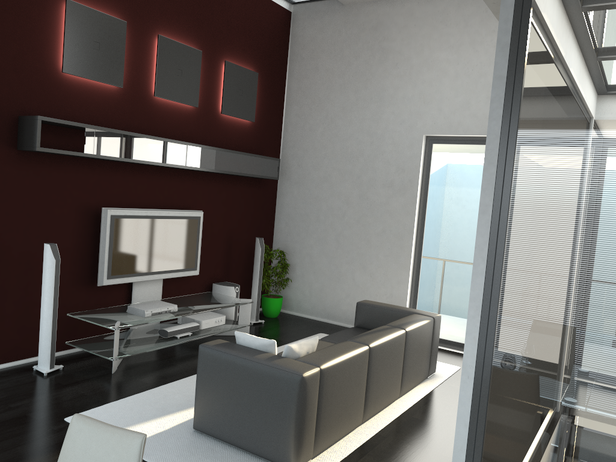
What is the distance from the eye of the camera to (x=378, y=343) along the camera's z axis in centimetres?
435

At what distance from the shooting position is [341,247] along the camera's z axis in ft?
24.8

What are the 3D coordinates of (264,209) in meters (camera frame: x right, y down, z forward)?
(-0.64, -0.32, 7.94)

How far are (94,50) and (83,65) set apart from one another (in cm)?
19

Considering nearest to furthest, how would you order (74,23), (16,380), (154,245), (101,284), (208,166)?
(16,380) → (74,23) → (101,284) → (154,245) → (208,166)

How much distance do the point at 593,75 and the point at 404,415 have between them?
135 inches

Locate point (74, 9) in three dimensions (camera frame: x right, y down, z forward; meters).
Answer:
(-2.20, -2.08, 5.03)

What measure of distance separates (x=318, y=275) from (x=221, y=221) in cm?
164

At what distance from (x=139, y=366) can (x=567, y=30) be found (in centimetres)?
465

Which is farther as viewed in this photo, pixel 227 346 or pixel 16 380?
pixel 16 380

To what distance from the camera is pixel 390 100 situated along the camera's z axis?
714cm

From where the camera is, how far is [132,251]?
5.72m

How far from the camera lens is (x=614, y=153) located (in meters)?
1.81

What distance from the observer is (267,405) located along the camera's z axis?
11.5 ft

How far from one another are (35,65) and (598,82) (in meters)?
4.68

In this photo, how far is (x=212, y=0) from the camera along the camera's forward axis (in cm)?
658

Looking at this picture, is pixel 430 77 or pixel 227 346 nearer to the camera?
pixel 227 346

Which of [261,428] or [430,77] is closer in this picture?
[261,428]

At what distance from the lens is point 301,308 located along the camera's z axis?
794 cm

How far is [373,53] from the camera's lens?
7.27m

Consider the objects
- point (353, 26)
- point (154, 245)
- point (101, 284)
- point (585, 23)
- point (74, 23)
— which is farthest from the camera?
point (353, 26)

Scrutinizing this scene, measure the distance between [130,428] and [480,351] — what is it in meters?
2.83

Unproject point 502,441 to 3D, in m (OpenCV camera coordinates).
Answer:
(0.73, 0.80, 2.02)
